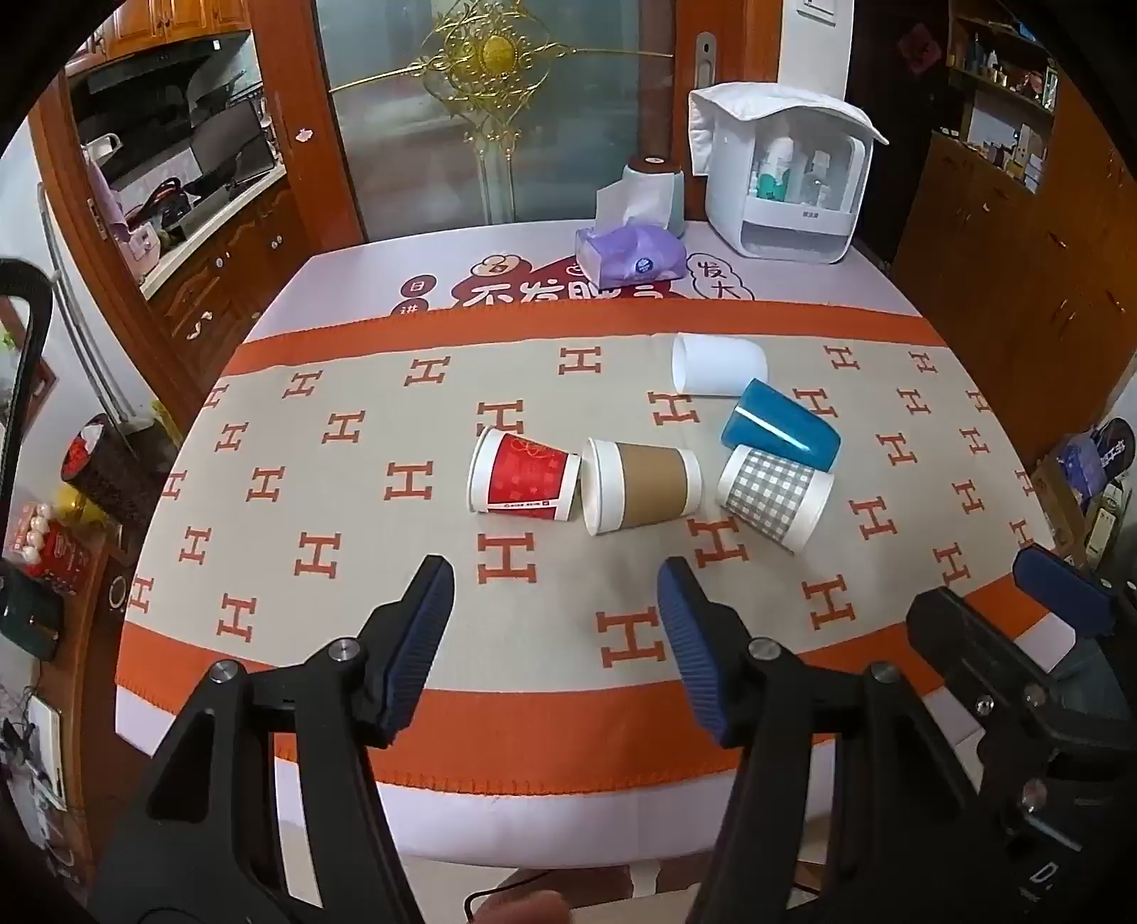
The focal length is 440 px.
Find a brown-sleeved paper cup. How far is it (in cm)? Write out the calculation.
Location: (629, 485)
Edges: (641, 445), (641, 524)
Size in the image = 524 − 445 = 79 px
Actual size ≈ 6.1 cm
Distance = focal length × actual size / size in the image = 440 × 6.1 / 79 = 34.0 cm
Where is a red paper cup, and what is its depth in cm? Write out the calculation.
Location: (519, 476)
Edges: (470, 466), (574, 489)
Size in the image = √((574 − 470)² + (489 − 466)²) = 107 px
Actual size ≈ 8.0 cm
Distance = focal length × actual size / size in the image = 440 × 8.0 / 107 = 32.9 cm
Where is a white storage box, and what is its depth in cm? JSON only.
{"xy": [736, 120], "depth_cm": 48.2}
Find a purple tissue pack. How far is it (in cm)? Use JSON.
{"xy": [633, 254], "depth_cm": 55.8}
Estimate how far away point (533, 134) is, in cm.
65.4
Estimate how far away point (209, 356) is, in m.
1.175
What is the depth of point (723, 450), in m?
0.407
